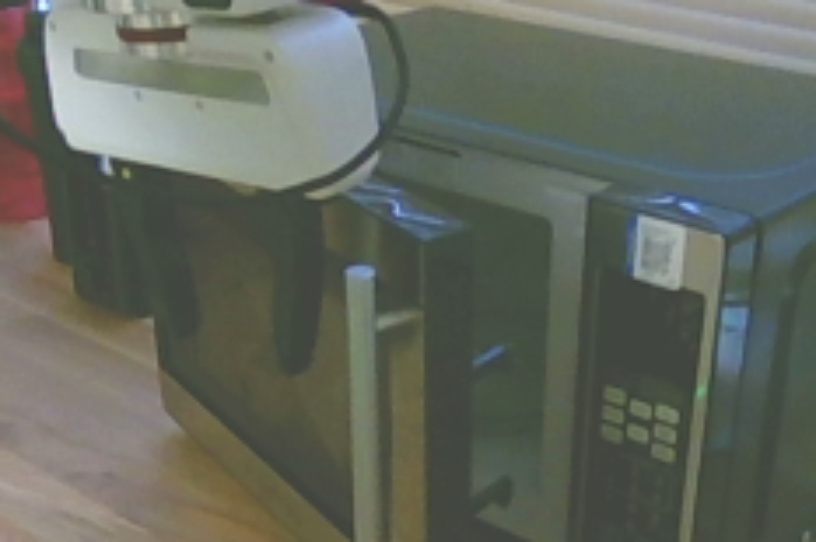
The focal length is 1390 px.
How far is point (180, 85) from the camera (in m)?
0.63
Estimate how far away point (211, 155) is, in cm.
63.8
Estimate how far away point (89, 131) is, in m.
0.69
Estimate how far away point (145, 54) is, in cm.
64.3
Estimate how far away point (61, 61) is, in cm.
68.6
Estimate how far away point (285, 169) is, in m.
0.61
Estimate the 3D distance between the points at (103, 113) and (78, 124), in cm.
2.4
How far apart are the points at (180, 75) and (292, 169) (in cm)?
7.8
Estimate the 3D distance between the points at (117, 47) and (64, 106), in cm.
6.1
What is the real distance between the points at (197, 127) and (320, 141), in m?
0.08
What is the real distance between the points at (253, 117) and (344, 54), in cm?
5.1
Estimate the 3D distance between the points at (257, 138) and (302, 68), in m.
0.05
